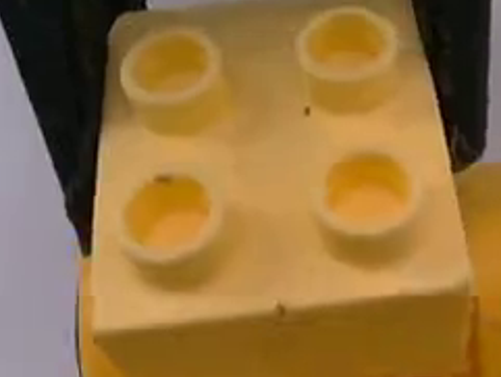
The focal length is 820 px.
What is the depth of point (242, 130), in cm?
7.9
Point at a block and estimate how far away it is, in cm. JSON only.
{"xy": [273, 176], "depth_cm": 7.6}
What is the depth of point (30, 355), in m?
0.120
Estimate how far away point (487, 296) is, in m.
0.091
